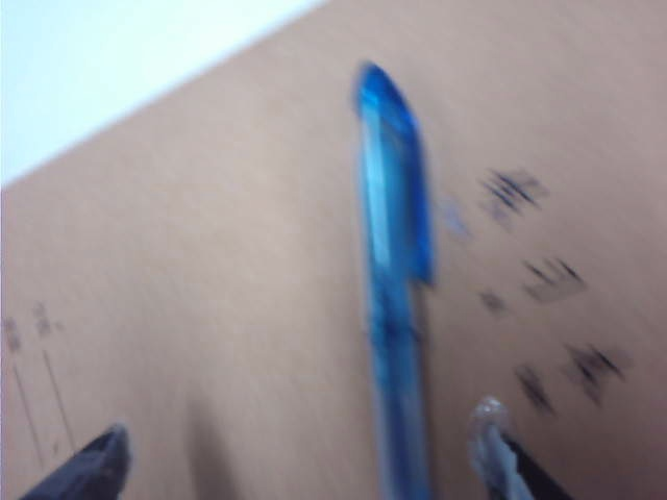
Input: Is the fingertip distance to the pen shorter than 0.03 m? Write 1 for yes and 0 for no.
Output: 0
